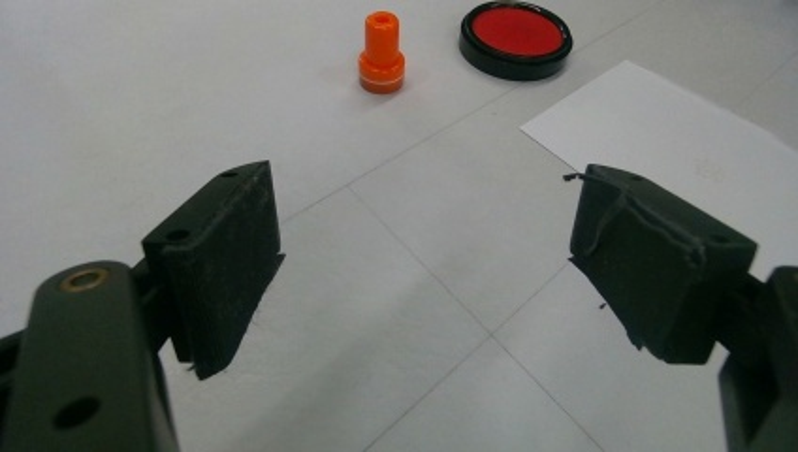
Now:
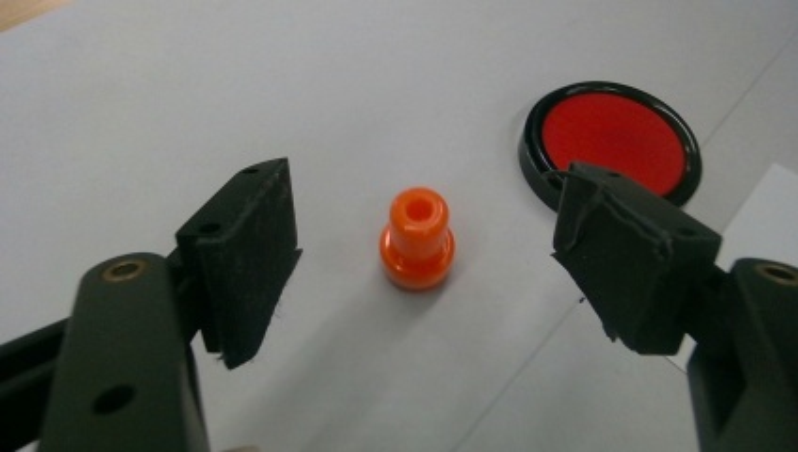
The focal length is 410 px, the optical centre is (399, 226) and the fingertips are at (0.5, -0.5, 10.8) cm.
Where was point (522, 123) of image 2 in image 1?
[459, 21]
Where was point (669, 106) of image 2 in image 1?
[557, 16]
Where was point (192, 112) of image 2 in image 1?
out of view
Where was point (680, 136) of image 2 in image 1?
[560, 30]
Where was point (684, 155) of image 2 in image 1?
[562, 38]
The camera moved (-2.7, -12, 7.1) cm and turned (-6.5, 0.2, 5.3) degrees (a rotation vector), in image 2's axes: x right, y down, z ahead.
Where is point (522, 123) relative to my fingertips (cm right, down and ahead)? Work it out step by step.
Match in image 1: (459, 21)
Lens distortion: small
Corrected for the turn = (459, 21) rotated by (6.5, -0.2, -5.3) degrees = (439, -46)
Parallax in y = -46 - 123 = -169 px
Pixels from centre = -46 - 226 = -272 px
Depth = (focal length * move down - pixels from centre * move ahead) / parallax = (410 * (-12) - (-272) * 7.1) / (-169) = (-4920 - (-1931.2)) / (-169) = -2988.8 / (-169) = 17.7 cm
Right of the camera = (x - centre x) * depth / focal length = (522 - 399) * 17.7 / 410 = 5.3 cm
Down from the camera = (y - centre y) * depth / focal length = (123 - 226) * 17.7 / 410 = -4.4 cm
Offset = (right, down, depth) - fingertips = (5.3, -4.4, 17.7) - (0.5, -0.5, 10.8) = (4.8, -3.9, 6.9) cm
Between the fingers? no
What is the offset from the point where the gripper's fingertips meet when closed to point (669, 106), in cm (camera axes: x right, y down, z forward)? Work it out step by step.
Match in image 1: (557, 16)
Lens distortion: small
Corrected for the turn = (557, 16) rotated by (6.5, -0.2, -5.3) degrees = (543, -61)
Parallax in y = -61 - 106 = -167 px
Pixels from centre = -61 - 226 = -287 px
Depth = (focal length * move down - pixels from centre * move ahead) / parallax = (410 * (-12) - (-287) * 7.1) / (-167) = (-4920 - (-2037.7)) / (-167) = -2882.3 / (-167) = 17.3 cm
Right of the camera: about 11.6 cm
Down from the camera: about -5.1 cm
Offset = (right, down, depth) - fingertips = (11.6, -5.1, 17.3) - (0.5, -0.5, 10.8) = (11.1, -4.6, 6.5) cm
Between the fingers? no
